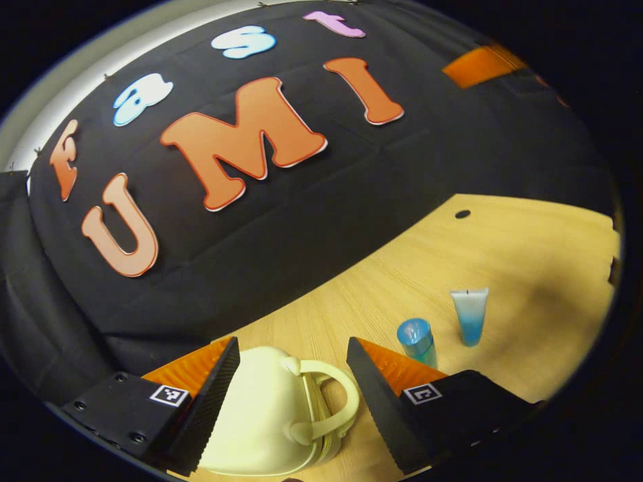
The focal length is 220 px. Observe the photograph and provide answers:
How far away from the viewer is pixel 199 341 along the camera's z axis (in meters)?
0.710

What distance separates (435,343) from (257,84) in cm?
83.7

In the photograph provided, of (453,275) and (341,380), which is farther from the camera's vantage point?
(453,275)

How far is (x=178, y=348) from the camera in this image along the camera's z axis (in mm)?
684

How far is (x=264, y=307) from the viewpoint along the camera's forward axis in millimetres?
736

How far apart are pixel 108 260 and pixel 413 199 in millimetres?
1134

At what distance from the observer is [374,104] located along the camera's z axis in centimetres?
54.3

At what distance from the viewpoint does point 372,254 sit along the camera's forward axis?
736 mm

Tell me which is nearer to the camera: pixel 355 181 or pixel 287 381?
pixel 287 381

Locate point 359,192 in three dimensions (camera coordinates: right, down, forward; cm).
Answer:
(12.2, -17.3, 67.6)

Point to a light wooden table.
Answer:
(512, 248)

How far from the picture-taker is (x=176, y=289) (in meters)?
0.622

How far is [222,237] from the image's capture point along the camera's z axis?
0.620 metres

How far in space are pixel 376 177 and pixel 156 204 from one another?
2.323ft

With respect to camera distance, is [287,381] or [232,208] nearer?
[287,381]

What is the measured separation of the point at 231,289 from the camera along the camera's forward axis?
0.683 meters

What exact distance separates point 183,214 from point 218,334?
0.546m

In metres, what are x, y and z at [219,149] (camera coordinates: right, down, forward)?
(-0.282, -0.305, 0.528)
